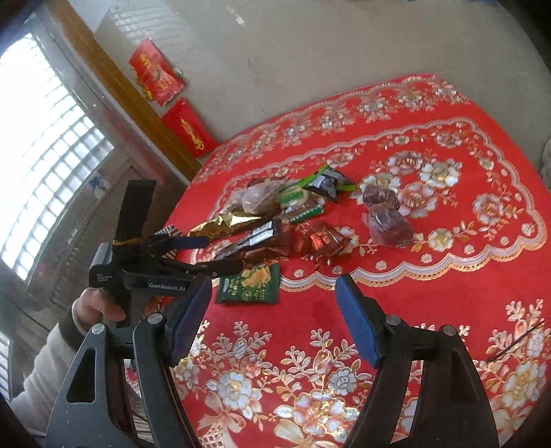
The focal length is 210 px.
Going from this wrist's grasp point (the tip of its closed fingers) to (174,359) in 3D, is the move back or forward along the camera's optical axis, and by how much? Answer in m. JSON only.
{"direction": "back", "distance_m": 0.068}

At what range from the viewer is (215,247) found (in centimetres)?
36.7

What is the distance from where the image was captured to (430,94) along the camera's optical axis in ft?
1.02

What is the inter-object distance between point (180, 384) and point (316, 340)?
0.21m

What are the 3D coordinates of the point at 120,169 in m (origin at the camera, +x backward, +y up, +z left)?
(-0.628, 0.210, 0.576)

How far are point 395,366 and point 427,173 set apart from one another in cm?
26.9

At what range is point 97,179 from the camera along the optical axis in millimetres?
547

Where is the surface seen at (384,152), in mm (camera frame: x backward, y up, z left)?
(-293, 117, -178)

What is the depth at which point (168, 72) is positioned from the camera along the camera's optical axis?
0.56 meters

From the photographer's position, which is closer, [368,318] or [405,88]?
[368,318]

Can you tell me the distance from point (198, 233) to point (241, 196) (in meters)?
0.10

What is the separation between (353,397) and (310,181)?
26.6 cm

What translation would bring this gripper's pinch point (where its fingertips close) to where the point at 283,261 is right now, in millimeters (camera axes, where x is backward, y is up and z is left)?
(-143, -9, -12)

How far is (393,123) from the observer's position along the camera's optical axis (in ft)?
1.05

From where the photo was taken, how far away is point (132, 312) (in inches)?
6.91

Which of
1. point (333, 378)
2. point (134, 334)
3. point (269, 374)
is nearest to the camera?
point (134, 334)

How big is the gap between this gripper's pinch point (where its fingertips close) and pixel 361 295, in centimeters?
5.6

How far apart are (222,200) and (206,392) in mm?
378

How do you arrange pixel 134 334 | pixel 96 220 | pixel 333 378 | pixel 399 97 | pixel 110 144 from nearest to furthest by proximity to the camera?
pixel 134 334, pixel 333 378, pixel 399 97, pixel 96 220, pixel 110 144

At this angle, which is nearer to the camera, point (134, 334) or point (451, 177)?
point (134, 334)

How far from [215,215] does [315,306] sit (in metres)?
0.30

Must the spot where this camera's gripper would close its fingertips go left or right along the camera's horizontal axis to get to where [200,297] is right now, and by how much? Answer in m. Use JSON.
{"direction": "left", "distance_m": 0.038}

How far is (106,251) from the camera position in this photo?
0.538 feet

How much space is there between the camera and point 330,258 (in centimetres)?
23.8

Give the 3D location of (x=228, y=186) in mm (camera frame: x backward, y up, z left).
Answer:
(-492, 93, 106)

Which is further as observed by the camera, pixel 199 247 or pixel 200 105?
pixel 200 105

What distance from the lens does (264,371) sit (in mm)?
188
